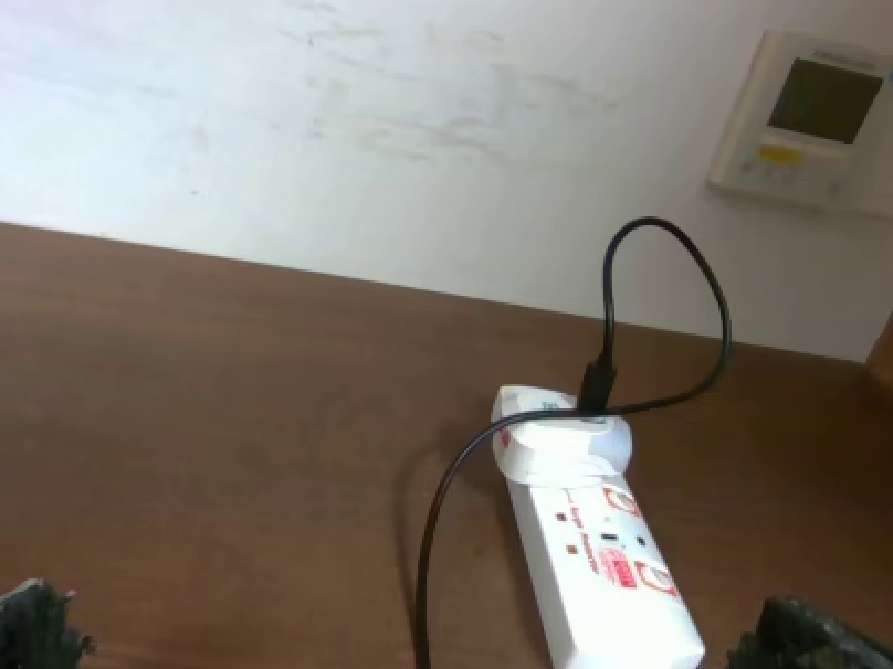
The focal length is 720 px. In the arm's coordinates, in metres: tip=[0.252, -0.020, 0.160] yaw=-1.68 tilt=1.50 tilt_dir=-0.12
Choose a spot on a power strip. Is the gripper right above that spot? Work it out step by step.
Power strip: pixel (597, 553)
Spot straight below the gripper: below the image
Offset right in the image ≈ 0.116 m
Offset up in the image ≈ 0.189 m
Image right, in the arm's axes = (cos(yaw), sin(yaw)) = (cos(-1.68), sin(-1.68)) = (-0.109, -0.994)
Image up, in the arm's axes = (-sin(yaw), cos(yaw)) = (0.994, -0.109)
Move = offset right * image right + offset up * image up = 0.116 * (-0.109, -0.994) + 0.189 * (0.994, -0.109) = (0.175, -0.136) m
Target = tip + move = (0.252, -0.020) + (0.175, -0.136) = (0.427, -0.156) m
Distance to move = sqrt(0.175^2 + (-0.136)^2) = 0.222 m
Lined up (within 0.02 m)? 0.222 >= 0.02, so no
